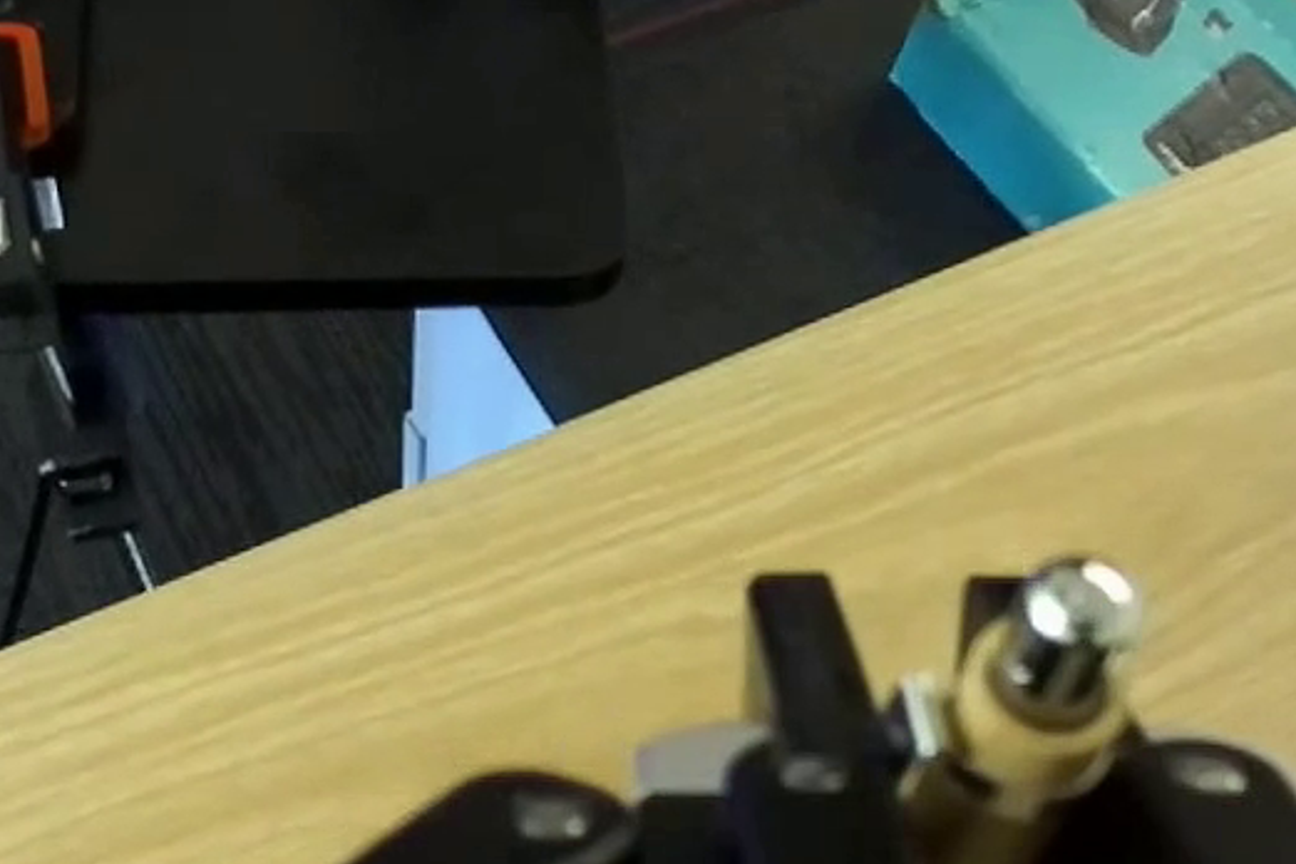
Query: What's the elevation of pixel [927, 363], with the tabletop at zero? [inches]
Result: 0.0
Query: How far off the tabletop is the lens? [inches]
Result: 17.1
